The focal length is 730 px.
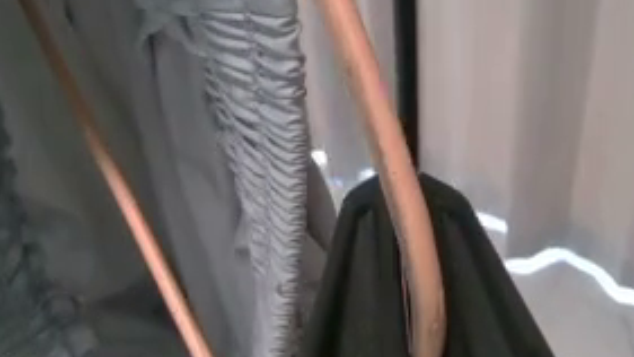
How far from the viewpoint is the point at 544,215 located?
1.60 meters

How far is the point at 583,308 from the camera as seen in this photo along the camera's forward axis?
1.53 metres

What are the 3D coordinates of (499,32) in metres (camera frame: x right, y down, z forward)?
(0.364, -0.289, 1.448)

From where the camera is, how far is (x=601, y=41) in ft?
4.32

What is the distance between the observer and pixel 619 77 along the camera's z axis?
1.33 metres

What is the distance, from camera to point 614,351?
1437mm

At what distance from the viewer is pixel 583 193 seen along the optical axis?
1536 millimetres

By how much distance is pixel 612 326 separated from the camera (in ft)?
4.86

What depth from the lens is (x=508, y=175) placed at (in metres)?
1.61

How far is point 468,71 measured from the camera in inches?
61.46
